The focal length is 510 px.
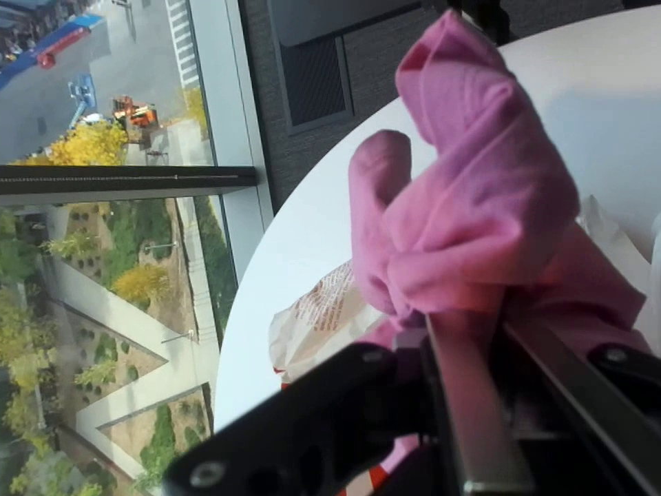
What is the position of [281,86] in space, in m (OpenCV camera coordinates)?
(-0.145, -0.489, 1.548)

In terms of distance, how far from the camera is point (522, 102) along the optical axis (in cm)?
11.7

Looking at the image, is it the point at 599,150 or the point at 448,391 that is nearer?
the point at 448,391

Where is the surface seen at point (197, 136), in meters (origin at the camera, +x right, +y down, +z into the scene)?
(-0.455, -0.387, 1.789)

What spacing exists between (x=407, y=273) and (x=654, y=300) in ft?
0.56

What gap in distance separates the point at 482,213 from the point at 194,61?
5.981ft

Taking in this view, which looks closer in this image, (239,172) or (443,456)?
(443,456)

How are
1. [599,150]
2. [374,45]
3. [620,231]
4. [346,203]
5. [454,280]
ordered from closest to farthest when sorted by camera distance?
[454,280] < [620,231] < [599,150] < [346,203] < [374,45]

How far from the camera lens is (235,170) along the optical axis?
1598 millimetres

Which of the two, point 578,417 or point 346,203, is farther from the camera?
point 346,203

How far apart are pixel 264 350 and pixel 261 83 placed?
3.829ft

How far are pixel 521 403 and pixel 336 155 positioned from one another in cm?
43.1

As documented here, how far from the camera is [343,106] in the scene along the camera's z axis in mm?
1422

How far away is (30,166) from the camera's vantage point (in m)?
1.10

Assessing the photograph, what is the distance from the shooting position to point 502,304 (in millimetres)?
131

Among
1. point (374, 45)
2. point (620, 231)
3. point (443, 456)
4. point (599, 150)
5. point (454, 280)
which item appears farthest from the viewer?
point (374, 45)

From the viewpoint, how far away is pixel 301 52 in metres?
1.48

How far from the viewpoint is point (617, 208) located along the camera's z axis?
0.37m

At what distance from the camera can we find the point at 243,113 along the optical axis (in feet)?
5.37

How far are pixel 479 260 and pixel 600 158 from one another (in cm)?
32.0

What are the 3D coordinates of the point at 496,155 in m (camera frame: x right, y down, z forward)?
(0.038, -0.022, 0.115)

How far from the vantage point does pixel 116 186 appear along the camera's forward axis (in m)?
1.26

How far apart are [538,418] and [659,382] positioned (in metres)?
0.03
